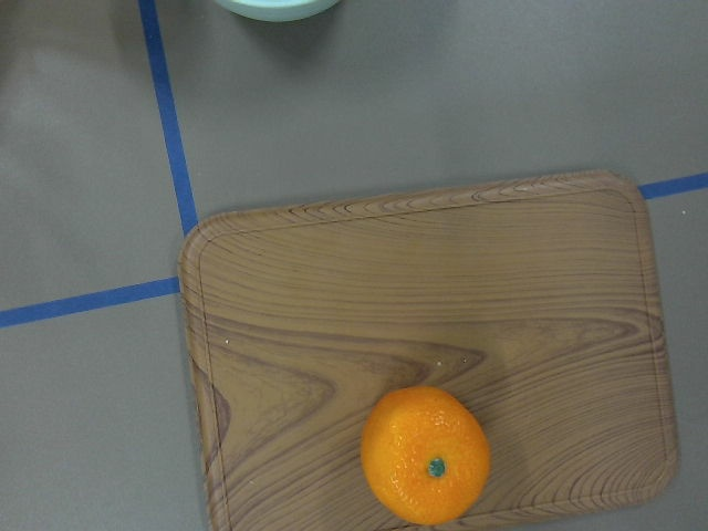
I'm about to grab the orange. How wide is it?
0.072 metres.
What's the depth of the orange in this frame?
0.274 metres.
